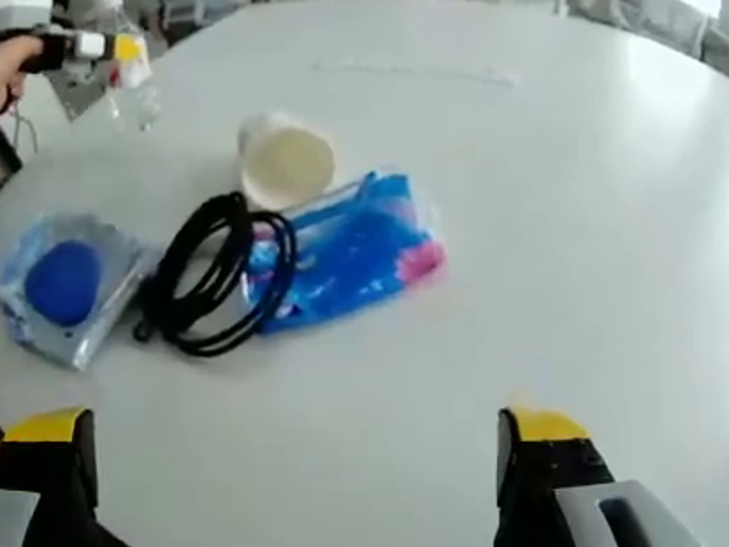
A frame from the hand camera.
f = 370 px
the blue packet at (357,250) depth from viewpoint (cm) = 23.2
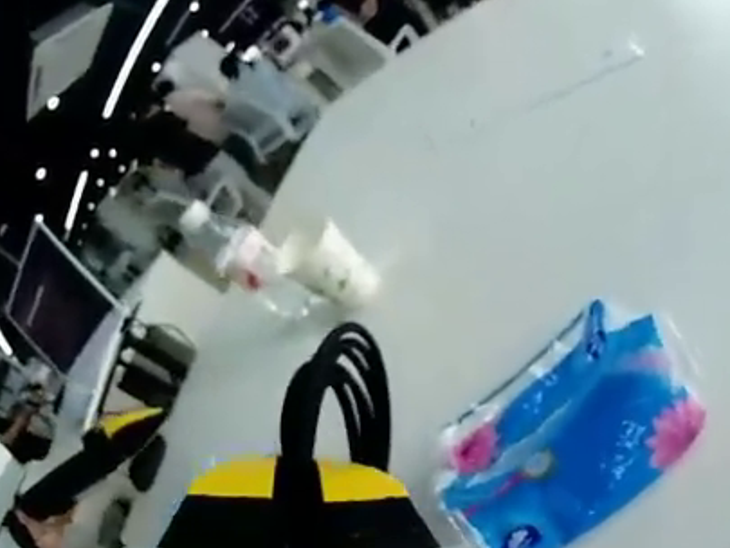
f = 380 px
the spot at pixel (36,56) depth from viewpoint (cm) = 165.3
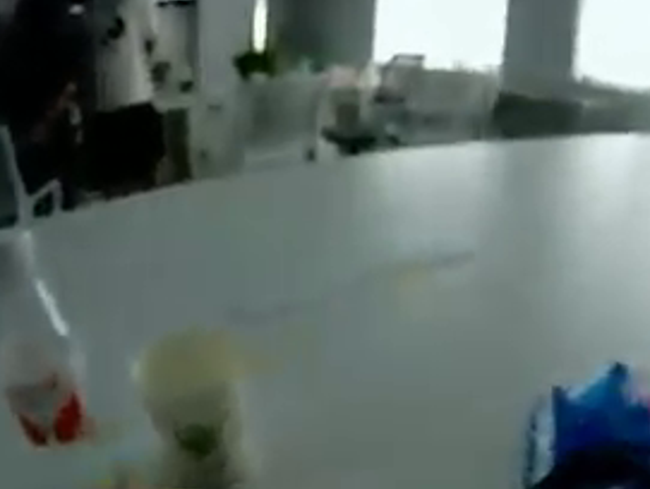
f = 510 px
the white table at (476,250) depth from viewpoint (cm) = 61.4
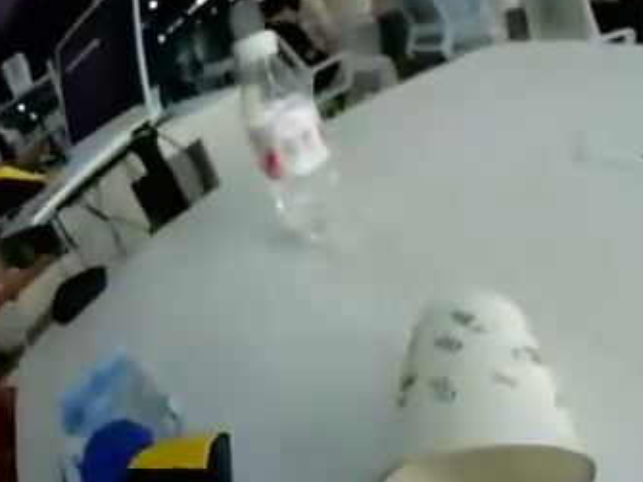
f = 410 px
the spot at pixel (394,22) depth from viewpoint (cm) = 263.6
